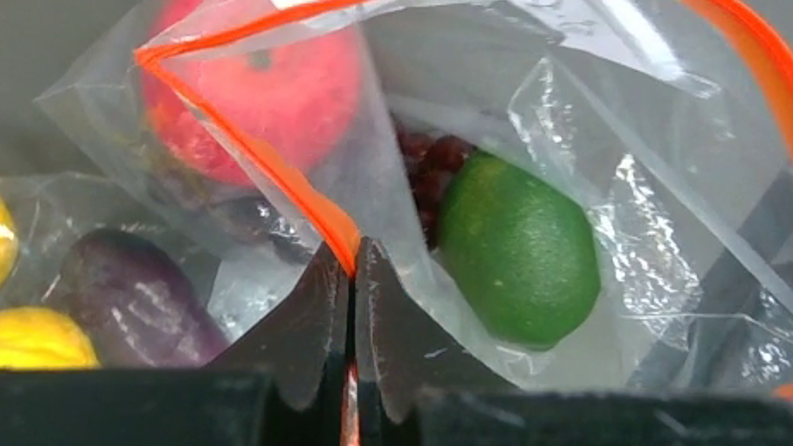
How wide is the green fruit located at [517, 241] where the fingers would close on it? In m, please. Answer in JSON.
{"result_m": 0.071}
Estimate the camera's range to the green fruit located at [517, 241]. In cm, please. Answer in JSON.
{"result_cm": 25.8}
